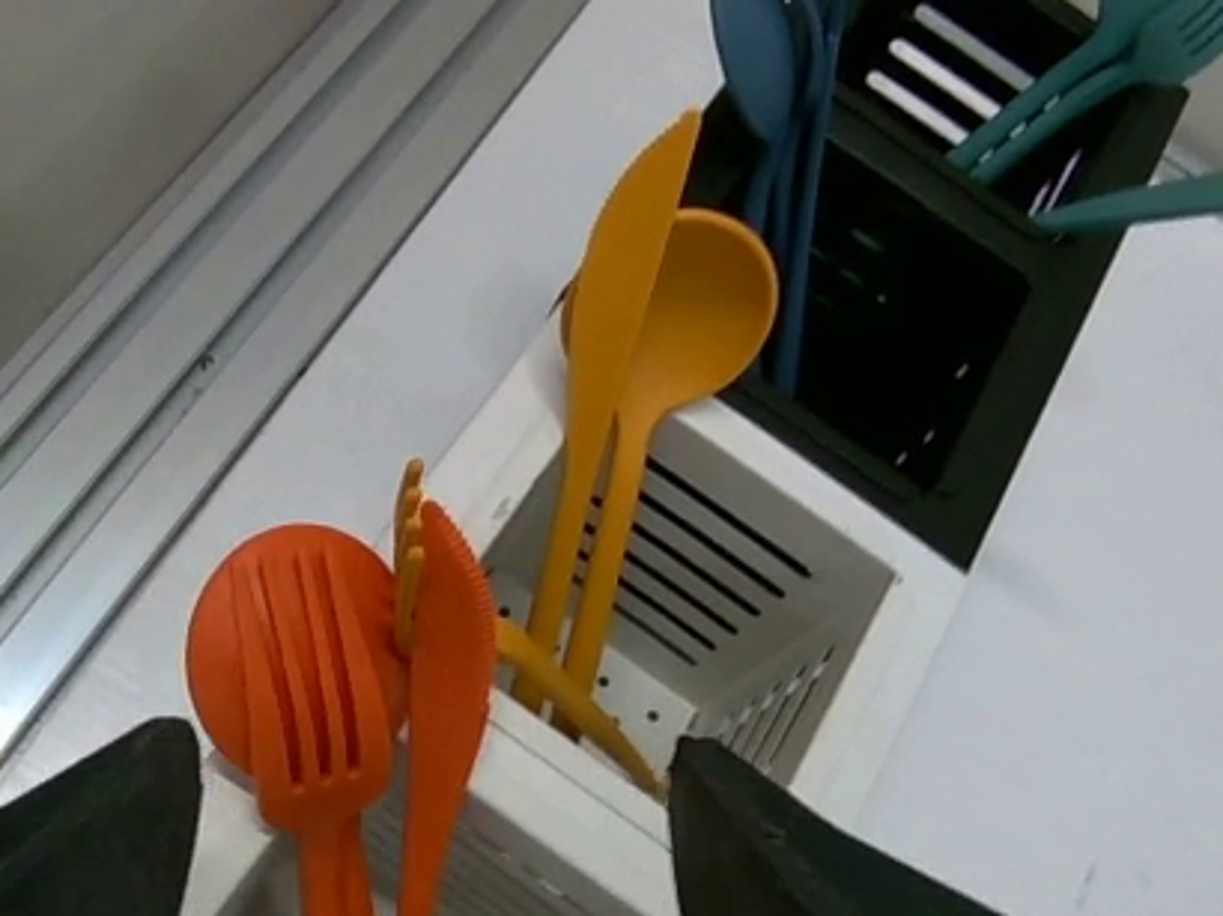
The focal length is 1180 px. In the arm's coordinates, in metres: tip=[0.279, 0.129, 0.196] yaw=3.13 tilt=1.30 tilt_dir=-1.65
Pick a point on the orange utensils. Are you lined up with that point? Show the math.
Orange utensils: at (341, 765)
Where the gripper would land if lowered straight down: (367, 837)
Offset right in the picture ≈ -0.006 m
Offset up in the picture ≈ 0.008 m
Picture right, in the arm's axes = (cos(yaw), sin(yaw)) = (cos(3.13), sin(3.13)) = (-1.000, 0.012)
Picture up, in the arm's axes = (-sin(yaw), cos(yaw)) = (-0.012, -1.000)
Move = offset right · picture right + offset up · picture up = -0.006 · (-1.000, 0.012) + 0.008 · (-0.012, -1.000) = (0.006, -0.008) m
Goal = tip + move = (0.279, 0.129) + (0.006, -0.008) = (0.285, 0.121) m
Distance to move = √(0.006² + (-0.008)²) = 0.010 m
Lined up (within 0.02 m)? 0.010 < 0.02, so yes
